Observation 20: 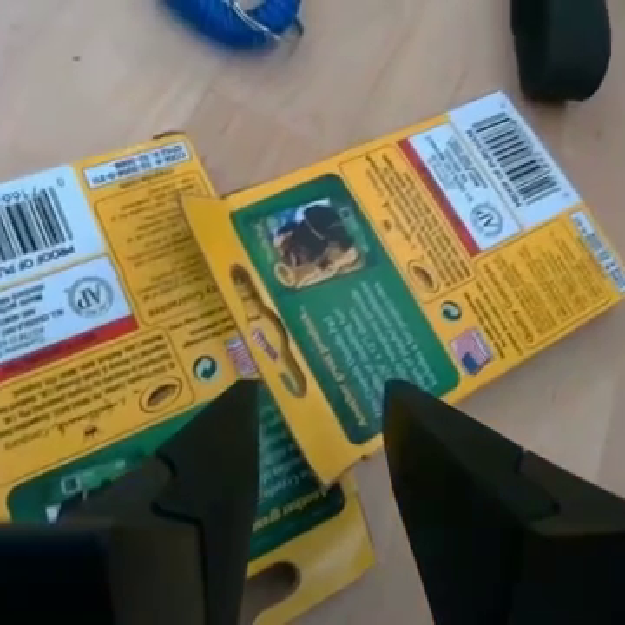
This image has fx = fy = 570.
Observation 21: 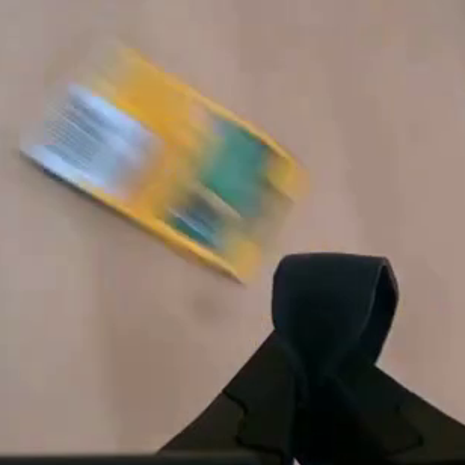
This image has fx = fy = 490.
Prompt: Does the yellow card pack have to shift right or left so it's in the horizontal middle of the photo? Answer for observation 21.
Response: right

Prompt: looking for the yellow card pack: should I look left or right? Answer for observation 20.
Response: right

